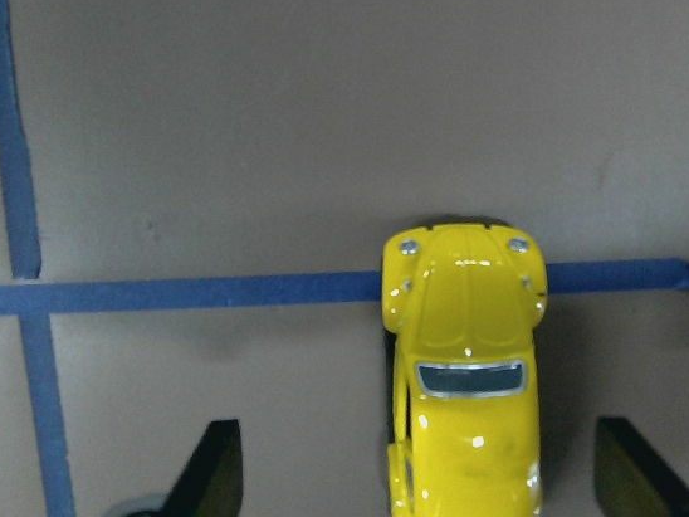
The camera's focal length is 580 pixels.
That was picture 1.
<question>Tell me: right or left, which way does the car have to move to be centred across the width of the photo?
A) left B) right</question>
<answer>A) left</answer>
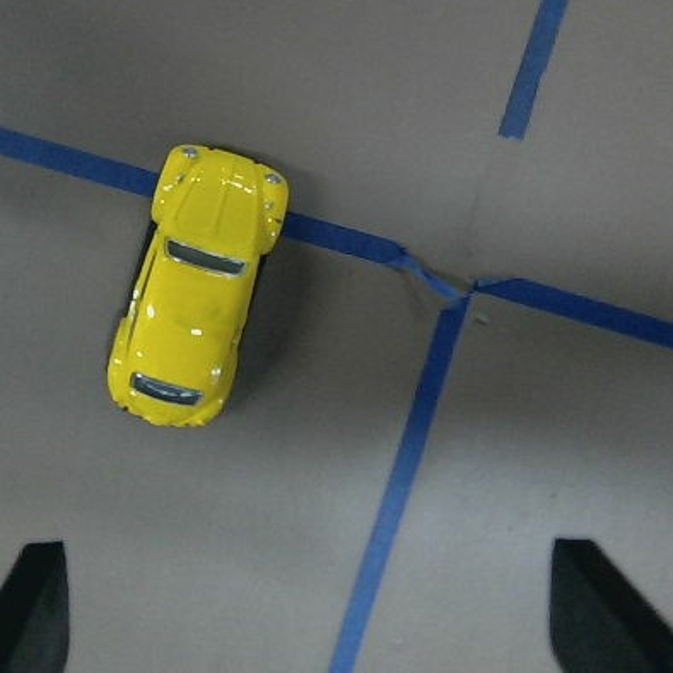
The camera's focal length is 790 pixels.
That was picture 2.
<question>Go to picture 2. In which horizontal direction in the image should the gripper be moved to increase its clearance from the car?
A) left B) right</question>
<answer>B) right</answer>
